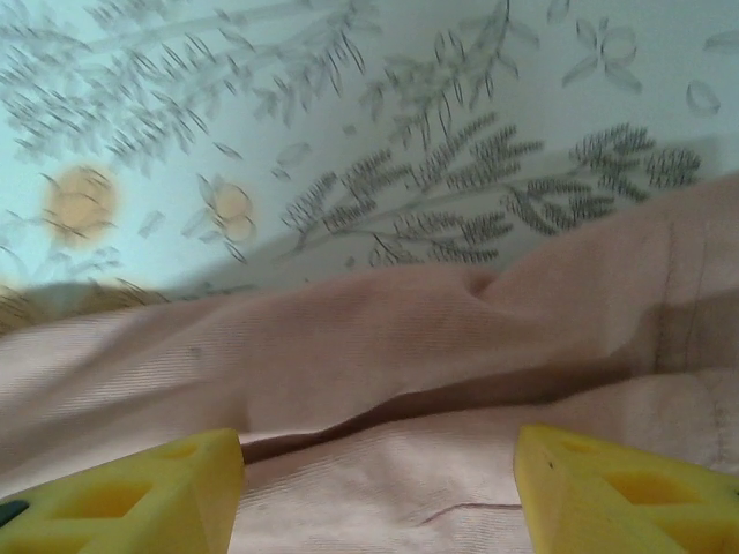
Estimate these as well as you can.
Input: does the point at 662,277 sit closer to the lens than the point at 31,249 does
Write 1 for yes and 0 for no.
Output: 1
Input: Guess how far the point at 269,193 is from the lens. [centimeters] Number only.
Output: 12.3
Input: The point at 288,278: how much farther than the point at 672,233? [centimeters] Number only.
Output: 2.2
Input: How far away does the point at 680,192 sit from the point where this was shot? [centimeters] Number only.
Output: 10.7
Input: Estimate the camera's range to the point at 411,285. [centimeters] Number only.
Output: 10.9
